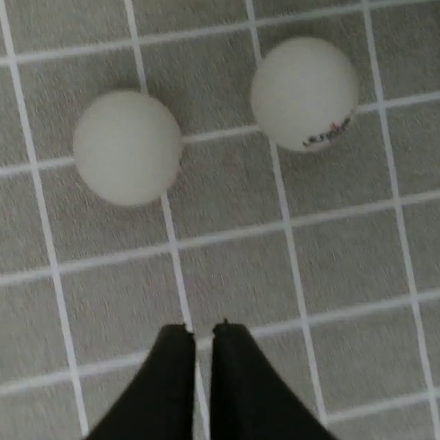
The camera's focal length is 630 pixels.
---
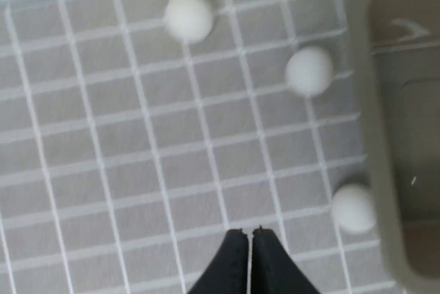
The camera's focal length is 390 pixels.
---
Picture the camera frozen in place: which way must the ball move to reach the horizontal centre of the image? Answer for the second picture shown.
Left.
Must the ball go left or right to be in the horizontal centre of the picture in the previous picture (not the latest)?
Left.
